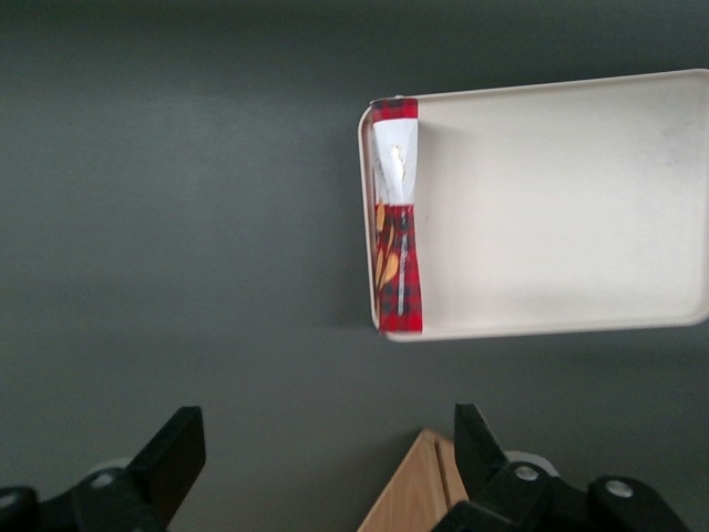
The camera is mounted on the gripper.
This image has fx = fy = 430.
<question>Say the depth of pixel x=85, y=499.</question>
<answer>approx. 97 mm</answer>
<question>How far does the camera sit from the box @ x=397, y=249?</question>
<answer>approx. 390 mm</answer>
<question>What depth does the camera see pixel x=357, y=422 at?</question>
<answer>approx. 525 mm</answer>
